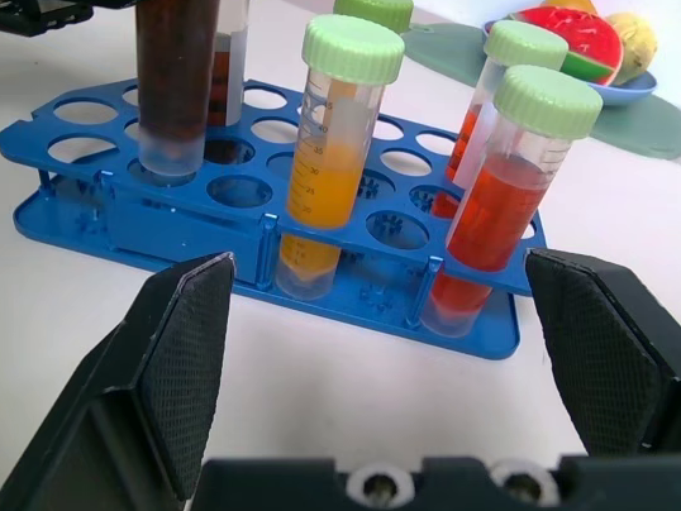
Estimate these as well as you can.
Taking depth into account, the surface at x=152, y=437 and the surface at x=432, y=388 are 164 mm apart.
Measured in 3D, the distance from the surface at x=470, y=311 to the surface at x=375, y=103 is 102 mm.
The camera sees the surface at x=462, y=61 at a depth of 548 mm.
